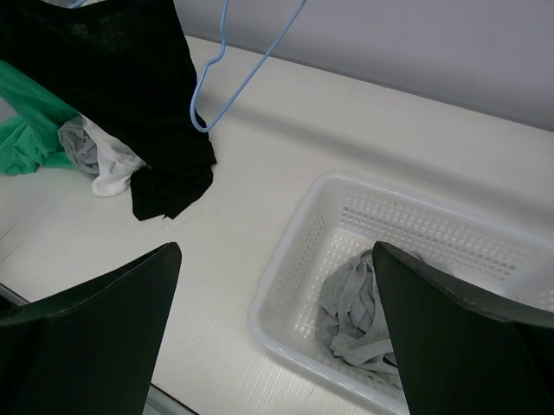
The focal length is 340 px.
direction to move the white basket @ [344, 213] to reach the black garment @ [99, 47], left or right: left
The answer for where the black garment @ [99, 47] is vertically in the image relative to the white basket @ [344, 213] is up.
